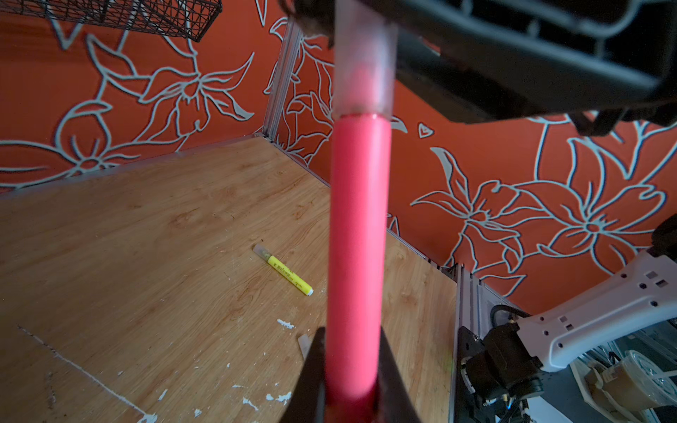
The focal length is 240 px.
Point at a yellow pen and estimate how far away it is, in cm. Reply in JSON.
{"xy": [287, 272], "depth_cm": 43.3}
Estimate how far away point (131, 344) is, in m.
0.29
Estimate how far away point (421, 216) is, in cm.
71.1
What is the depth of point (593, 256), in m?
0.56
